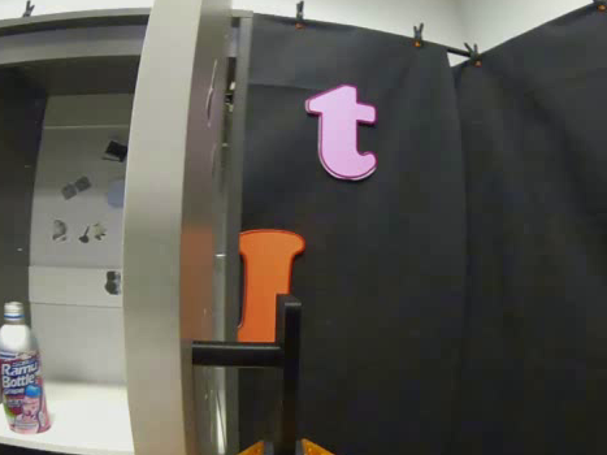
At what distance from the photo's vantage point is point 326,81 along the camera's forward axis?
97.9 cm

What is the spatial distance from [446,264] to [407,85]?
56.7cm

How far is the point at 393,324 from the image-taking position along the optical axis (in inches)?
36.25

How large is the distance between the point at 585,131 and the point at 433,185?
1.385 feet

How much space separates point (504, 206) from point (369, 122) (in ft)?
1.353

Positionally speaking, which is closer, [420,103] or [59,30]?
[59,30]

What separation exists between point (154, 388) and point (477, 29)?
209.0 centimetres

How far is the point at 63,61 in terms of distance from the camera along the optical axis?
43.1 cm

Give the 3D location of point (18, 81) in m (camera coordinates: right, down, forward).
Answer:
(-0.441, -0.274, 0.493)

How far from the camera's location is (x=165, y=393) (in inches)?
4.11

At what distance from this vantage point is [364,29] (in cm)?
105.6

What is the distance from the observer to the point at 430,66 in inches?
43.26

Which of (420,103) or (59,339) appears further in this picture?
(420,103)

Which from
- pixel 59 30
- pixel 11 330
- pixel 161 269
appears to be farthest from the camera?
pixel 59 30

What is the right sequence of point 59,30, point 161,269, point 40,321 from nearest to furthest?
1. point 161,269
2. point 59,30
3. point 40,321

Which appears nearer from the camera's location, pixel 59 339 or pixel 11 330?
pixel 11 330

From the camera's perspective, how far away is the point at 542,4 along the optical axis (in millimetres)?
1250

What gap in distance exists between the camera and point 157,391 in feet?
0.341

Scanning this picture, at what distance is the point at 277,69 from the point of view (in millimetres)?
948

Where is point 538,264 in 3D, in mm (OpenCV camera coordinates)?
(530, 85, 807)

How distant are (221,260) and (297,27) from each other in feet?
2.908

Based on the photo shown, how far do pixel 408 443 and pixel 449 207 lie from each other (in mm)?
699

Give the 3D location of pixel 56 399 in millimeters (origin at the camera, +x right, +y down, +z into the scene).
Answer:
(-350, 274, 455)
